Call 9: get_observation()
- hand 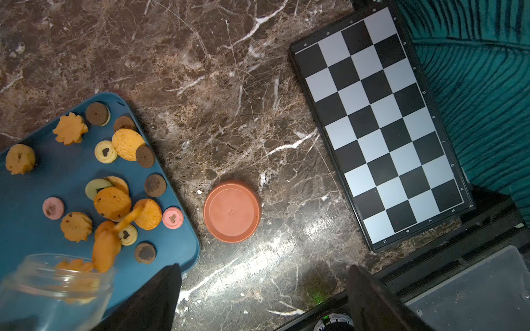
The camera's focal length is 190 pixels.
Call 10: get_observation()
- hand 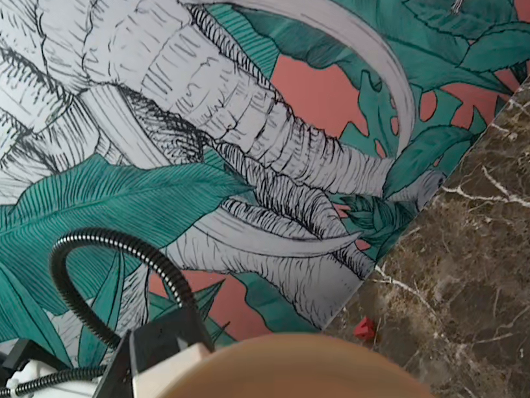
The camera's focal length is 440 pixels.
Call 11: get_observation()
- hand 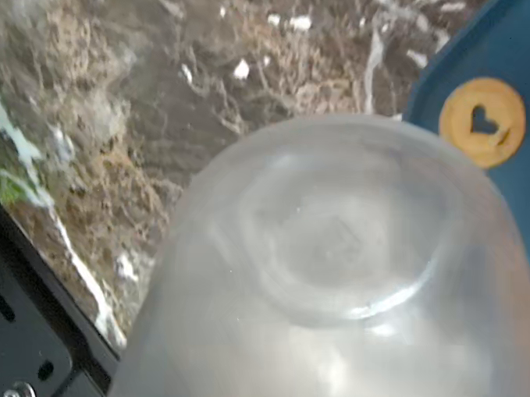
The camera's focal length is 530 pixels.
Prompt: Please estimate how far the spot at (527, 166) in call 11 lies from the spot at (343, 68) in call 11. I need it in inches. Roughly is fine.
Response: 3

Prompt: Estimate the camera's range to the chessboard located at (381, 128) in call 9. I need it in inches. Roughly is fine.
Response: 9

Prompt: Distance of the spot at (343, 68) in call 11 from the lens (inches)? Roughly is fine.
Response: 8

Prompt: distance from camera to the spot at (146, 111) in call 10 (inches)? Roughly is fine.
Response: 25

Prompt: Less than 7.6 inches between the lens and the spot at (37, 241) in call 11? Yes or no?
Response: no

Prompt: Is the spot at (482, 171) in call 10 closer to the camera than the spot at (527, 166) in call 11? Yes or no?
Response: no

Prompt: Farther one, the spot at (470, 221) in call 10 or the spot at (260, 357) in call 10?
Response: spot at (470, 221) in call 10

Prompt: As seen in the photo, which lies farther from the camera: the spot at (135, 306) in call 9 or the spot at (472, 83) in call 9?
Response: spot at (472, 83) in call 9

